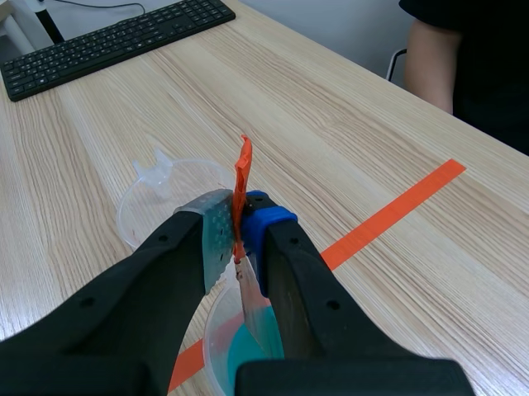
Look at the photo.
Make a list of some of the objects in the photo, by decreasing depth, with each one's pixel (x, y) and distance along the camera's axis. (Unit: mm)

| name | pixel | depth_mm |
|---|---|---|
| black keyboard | [25, 76] | 543 |
| clear plastic container | [157, 192] | 288 |

